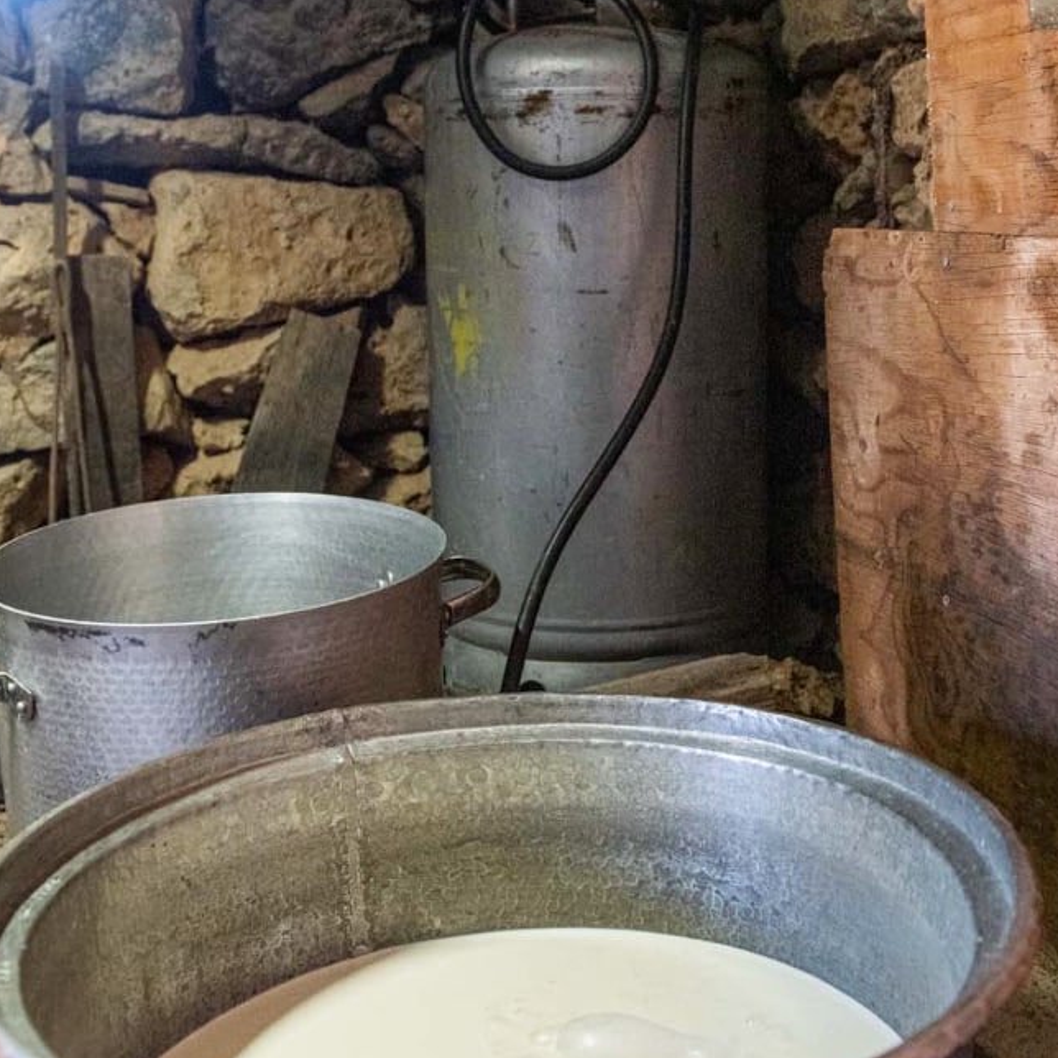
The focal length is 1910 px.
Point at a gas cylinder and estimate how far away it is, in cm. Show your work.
Pixel: (590, 352)
Opposite edges: (590, 18), (610, 674)
Apparent size = √((610 - 590)² + (674 - 18)²) = 656 px
True size ≈ 97.5 cm
Depth = focal length × true size / apparent size = 1910 × 97.5 / 656 = 283.9 cm
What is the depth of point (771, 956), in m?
1.62
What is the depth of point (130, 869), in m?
1.52
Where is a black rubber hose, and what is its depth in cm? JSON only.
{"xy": [602, 161], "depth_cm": 270.8}
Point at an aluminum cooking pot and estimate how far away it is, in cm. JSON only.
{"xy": [196, 628], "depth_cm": 184.8}
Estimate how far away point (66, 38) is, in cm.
296.4
